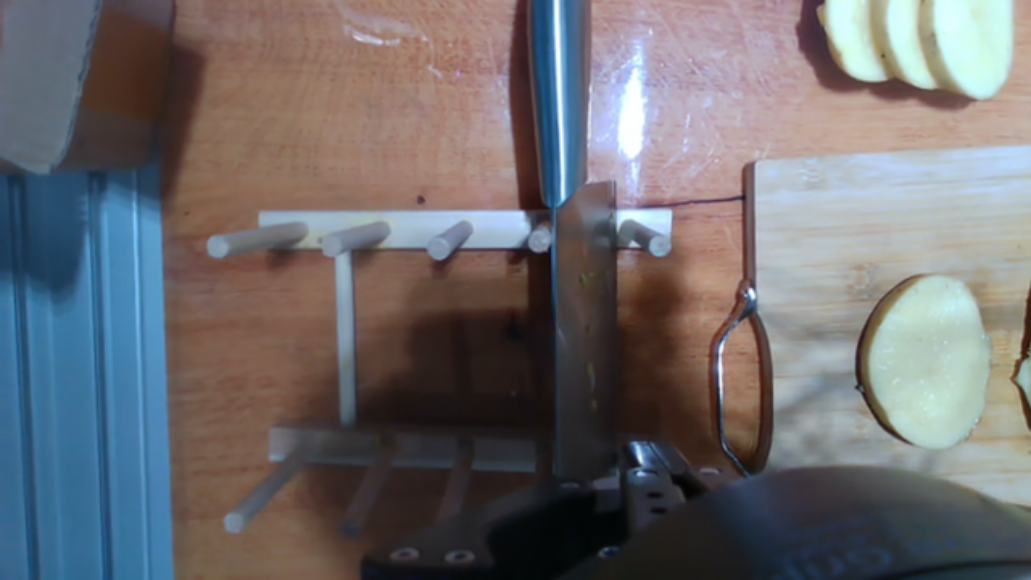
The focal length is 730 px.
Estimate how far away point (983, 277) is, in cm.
36.7
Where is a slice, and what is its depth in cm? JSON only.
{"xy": [925, 345], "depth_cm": 35.8}
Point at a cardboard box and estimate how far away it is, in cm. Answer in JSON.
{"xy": [84, 47], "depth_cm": 25.3}
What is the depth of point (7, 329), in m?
0.399
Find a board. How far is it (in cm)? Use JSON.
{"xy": [875, 218], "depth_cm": 36.5}
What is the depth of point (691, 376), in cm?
39.5
